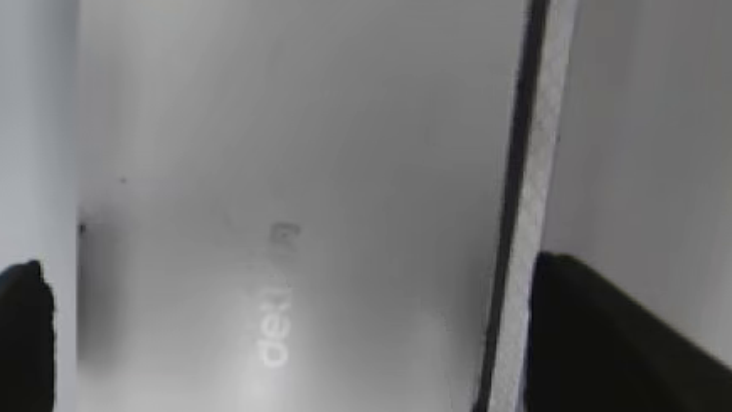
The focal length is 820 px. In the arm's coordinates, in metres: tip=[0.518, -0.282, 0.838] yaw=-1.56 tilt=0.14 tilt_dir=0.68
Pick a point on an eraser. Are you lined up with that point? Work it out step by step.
Eraser: pixel (302, 222)
Going straight down, the gripper lands at: (289, 292)
Error right in the picture: about 0.002 m
Error up in the picture: about 0.011 m
Picture right, in the arm's axes = (cos(yaw), sin(yaw)) = (cos(-1.56), sin(-1.56)) = (0.011, -1.000)
Picture up, in the arm's axes = (-sin(yaw), cos(yaw)) = (1.000, 0.011)
Move = error right * picture right + error up * picture up = 0.002 * (0.011, -1.000) + 0.011 * (1.000, 0.011) = (0.011, -0.002) m
Target = tip + move = (0.518, -0.282) + (0.011, -0.002) = (0.529, -0.284) m
Length of the move = sqrt(0.011^2 + (-0.002)^2) = 0.011 m
Lined up (within 0.02 m)? 0.011 < 0.02, so yes
